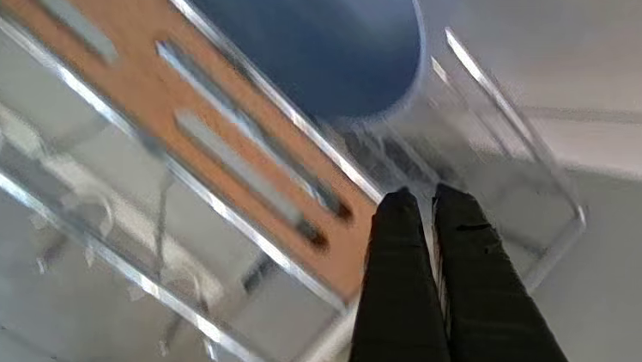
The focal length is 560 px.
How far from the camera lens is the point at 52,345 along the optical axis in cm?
81.9

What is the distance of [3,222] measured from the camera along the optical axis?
77.4 centimetres

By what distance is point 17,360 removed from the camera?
0.814m

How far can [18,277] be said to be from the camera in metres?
0.792

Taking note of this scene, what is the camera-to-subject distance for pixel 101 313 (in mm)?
824

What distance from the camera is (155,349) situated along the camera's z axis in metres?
0.849

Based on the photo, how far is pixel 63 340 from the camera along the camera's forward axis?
0.821 meters

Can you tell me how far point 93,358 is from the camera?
32.83 inches

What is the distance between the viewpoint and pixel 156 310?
839mm
